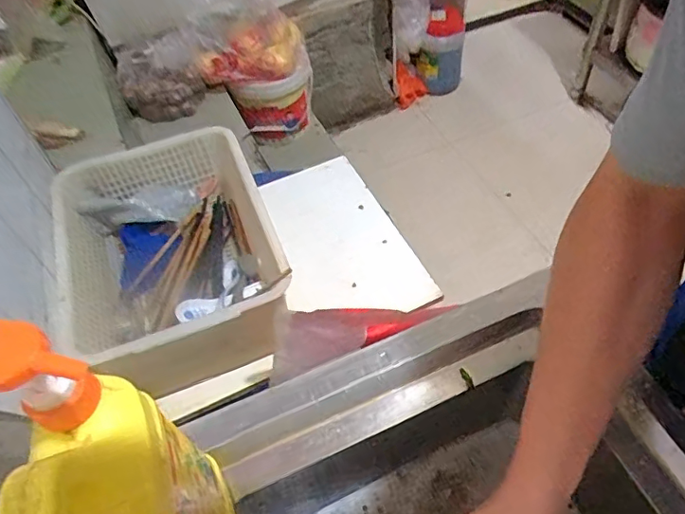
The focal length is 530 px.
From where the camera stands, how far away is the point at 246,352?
0.797 m

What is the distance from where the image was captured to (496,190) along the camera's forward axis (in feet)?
5.941

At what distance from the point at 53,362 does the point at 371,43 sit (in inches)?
61.60

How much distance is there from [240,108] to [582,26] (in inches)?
56.18

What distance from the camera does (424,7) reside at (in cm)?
162.0

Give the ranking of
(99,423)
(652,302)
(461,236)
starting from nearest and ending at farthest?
(99,423) < (652,302) < (461,236)

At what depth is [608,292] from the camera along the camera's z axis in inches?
13.61

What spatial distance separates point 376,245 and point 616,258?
590 mm

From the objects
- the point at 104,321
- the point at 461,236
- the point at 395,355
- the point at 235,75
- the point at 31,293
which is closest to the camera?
the point at 395,355

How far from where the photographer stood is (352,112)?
1.778 metres

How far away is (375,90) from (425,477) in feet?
4.752

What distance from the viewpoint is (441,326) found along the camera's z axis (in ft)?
1.650

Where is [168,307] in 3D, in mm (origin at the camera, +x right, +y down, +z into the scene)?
(-265, 77, 830)

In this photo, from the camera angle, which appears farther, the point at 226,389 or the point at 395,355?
the point at 226,389

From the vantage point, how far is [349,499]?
563 millimetres

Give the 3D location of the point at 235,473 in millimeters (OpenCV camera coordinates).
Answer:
(-88, 180, 447)

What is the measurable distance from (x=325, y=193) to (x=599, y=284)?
2.261ft

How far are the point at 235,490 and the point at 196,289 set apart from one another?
1.511 feet

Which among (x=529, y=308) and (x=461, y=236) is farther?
(x=461, y=236)

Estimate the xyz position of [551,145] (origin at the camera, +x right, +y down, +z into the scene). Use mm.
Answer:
(768, -408, 1893)

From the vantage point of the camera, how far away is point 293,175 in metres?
1.025

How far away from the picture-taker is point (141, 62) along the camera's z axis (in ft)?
4.496

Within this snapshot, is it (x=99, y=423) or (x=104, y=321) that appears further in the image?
(x=104, y=321)
